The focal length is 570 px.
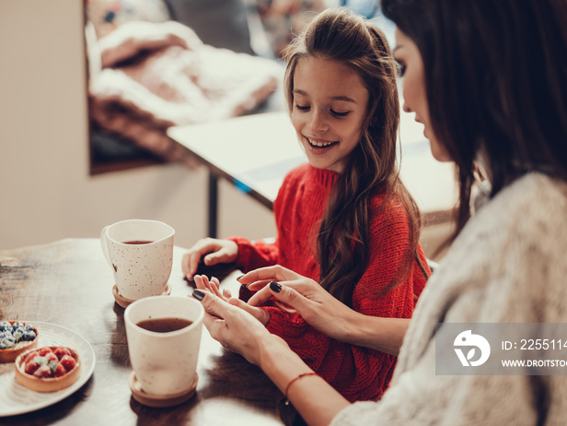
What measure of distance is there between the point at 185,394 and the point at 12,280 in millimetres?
471

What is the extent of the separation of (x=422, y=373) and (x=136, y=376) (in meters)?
0.38

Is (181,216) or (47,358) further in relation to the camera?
(181,216)

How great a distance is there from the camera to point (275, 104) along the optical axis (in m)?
2.92

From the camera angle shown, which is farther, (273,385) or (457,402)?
(273,385)

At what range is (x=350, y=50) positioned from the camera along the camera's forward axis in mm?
1124

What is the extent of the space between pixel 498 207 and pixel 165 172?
224 cm

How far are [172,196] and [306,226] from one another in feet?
5.23

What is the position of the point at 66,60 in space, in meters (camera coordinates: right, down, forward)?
(-0.86, -0.61, 2.30)

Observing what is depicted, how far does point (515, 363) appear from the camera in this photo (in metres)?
0.63

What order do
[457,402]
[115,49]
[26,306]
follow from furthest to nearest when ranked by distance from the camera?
[115,49] > [26,306] > [457,402]

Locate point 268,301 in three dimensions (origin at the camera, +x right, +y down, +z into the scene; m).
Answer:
(-0.03, 0.17, 1.10)

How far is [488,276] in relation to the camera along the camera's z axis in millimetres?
642

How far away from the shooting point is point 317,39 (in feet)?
3.75

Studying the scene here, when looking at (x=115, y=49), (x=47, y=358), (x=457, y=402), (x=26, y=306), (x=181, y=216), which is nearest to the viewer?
(x=457, y=402)

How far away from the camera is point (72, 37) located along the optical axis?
2287 mm

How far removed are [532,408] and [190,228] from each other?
2.41 metres

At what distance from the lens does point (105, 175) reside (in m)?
2.57

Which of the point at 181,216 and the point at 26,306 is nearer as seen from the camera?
the point at 26,306

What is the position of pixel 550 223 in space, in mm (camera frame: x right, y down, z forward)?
(295, 12, 630)

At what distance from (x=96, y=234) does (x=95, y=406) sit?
1969mm

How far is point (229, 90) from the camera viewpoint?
2.76m

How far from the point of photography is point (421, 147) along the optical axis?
2.33m
